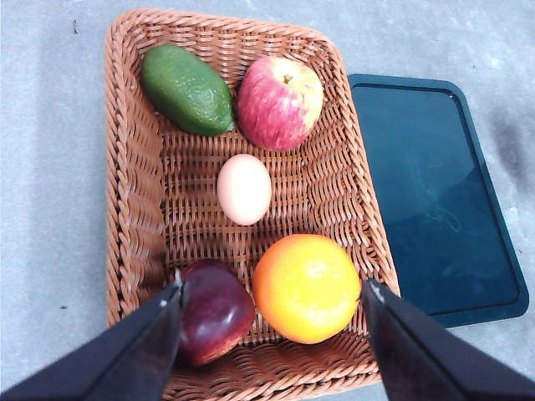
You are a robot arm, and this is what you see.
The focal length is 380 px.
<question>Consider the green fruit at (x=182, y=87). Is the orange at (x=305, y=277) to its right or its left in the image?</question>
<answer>Right.</answer>
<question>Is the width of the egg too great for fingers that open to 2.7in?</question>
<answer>No.</answer>
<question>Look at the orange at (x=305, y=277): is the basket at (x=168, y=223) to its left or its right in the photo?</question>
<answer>Left.</answer>
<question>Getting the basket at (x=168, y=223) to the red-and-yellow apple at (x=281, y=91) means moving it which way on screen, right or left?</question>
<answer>Right.</answer>
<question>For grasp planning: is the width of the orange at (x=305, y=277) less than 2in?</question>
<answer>No.</answer>
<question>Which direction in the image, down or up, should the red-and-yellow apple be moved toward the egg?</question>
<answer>Down.</answer>
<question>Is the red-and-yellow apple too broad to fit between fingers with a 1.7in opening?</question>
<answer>Yes.</answer>
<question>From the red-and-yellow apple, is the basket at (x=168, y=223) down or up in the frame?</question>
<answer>Down.</answer>
